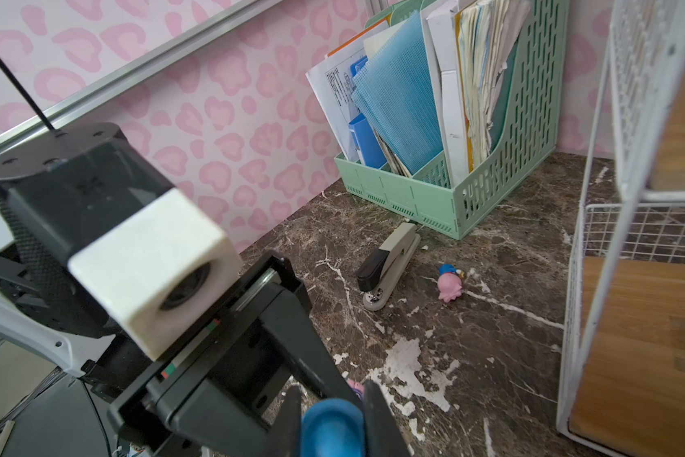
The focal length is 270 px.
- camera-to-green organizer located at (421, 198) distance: 0.445 m.
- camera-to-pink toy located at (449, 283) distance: 0.360 m.
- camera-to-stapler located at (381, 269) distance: 0.395 m.
